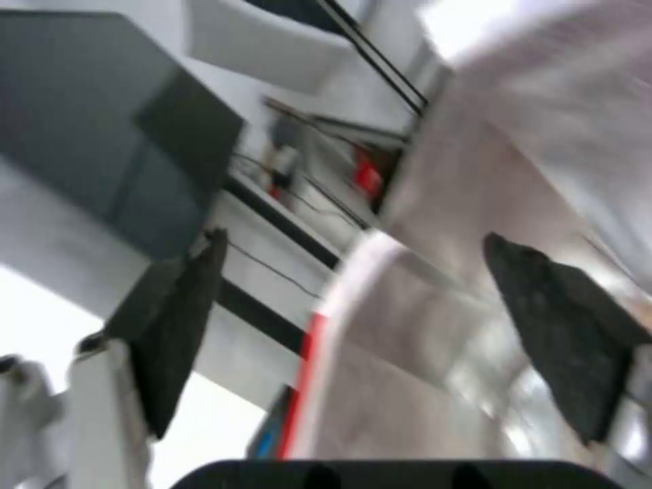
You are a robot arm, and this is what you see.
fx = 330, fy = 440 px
From this vantage point, how far off is the spot at [254, 376] (centimetres)? Just the number. Answer: 90.4
Say the depth of the spot at [304, 189]. Answer in centimetres. Just the number. Answer: 197.2
how far apart the spot at [30, 293] and the spot at [415, 45]
Answer in centimetres. Just the number. Answer: 276.7
The spot at [254, 309] from the spot at [254, 376], distance (centimetres)? Just the number. Answer: 14.3
Quick one: the spot at [254, 309] or the spot at [415, 45], which is farther out from the camera? Answer: spot at [415, 45]
Which is at less depth: the spot at [17, 296] or the spot at [553, 352]? Answer: spot at [553, 352]
